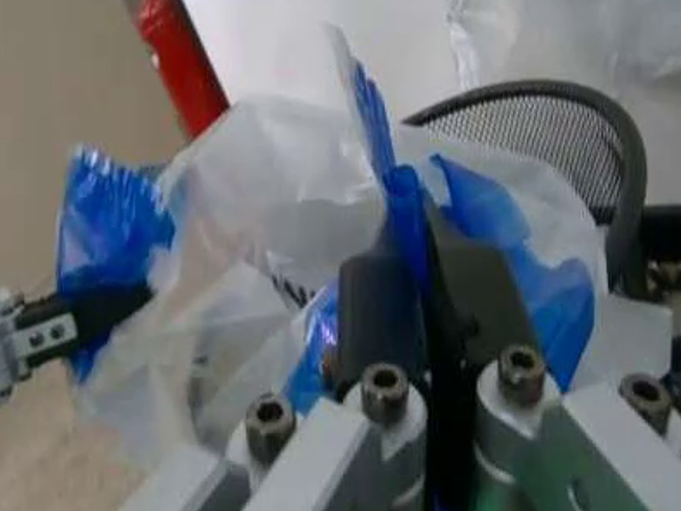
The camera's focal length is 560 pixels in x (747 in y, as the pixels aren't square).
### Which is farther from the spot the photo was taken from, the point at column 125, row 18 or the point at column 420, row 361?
The point at column 125, row 18.

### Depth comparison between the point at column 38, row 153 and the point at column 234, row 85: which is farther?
The point at column 38, row 153.

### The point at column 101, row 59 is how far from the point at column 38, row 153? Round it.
About 14 inches.

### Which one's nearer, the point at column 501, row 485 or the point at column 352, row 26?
The point at column 501, row 485.

